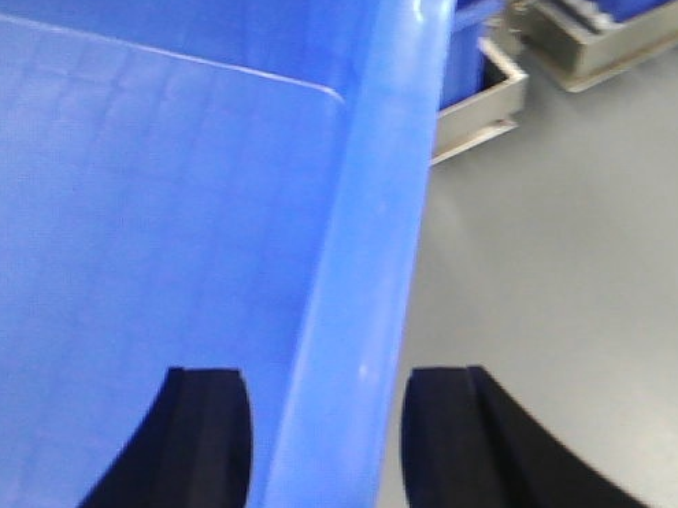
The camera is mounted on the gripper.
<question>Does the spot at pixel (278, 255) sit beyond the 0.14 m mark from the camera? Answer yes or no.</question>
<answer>Yes</answer>
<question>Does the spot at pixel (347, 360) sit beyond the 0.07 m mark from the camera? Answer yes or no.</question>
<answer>Yes</answer>
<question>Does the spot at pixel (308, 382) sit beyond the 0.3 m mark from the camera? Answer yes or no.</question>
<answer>No</answer>
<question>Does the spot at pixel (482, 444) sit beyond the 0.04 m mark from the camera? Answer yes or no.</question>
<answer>Yes</answer>
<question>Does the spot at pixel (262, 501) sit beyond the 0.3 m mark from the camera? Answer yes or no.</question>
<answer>No</answer>
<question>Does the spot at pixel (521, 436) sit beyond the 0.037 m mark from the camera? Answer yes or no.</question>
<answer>Yes</answer>
